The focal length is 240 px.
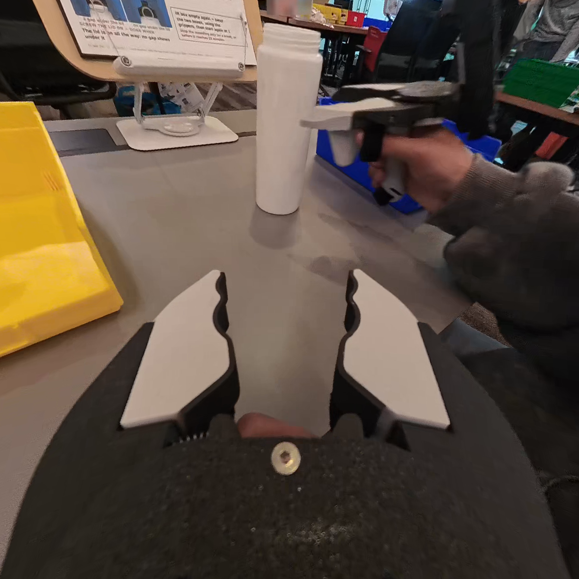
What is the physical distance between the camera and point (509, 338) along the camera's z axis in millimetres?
296

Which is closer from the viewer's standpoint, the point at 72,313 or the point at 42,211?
the point at 72,313

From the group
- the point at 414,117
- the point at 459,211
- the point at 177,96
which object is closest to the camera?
the point at 414,117

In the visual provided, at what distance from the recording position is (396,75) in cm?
249.4

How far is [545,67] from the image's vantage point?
110.0 centimetres

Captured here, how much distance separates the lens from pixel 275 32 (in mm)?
241

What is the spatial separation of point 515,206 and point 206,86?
4216 mm

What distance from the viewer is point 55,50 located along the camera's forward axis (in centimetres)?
114.3

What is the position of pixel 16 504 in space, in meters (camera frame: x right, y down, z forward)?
(-0.168, 0.132, 0.149)

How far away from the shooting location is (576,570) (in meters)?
0.16

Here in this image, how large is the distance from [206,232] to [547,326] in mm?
412

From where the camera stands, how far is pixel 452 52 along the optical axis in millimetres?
3114

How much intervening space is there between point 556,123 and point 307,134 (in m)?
1.65

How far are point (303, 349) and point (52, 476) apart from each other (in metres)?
0.20

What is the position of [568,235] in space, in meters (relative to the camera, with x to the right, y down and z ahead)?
(0.254, -0.049, 0.222)

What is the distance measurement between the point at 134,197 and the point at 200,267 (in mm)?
186

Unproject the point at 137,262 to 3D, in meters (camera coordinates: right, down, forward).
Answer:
(-0.179, -0.032, 0.287)

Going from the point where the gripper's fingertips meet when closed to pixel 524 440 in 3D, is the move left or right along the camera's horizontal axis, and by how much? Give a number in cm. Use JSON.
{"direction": "right", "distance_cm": 23.8}

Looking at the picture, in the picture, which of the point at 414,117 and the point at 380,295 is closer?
the point at 380,295

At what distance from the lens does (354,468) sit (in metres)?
0.05

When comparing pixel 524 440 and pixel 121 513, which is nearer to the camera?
pixel 121 513

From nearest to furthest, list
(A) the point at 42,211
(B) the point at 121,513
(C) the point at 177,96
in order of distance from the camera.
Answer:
(B) the point at 121,513 → (A) the point at 42,211 → (C) the point at 177,96

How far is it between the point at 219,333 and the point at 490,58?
30.6cm

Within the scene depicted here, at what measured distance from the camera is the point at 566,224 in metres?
0.22

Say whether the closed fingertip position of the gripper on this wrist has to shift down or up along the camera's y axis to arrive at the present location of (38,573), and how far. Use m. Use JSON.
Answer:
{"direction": "down", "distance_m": 0.055}

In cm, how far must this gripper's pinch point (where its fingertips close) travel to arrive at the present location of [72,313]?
18.4

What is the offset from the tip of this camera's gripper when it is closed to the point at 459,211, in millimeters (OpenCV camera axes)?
(188, -76, 125)
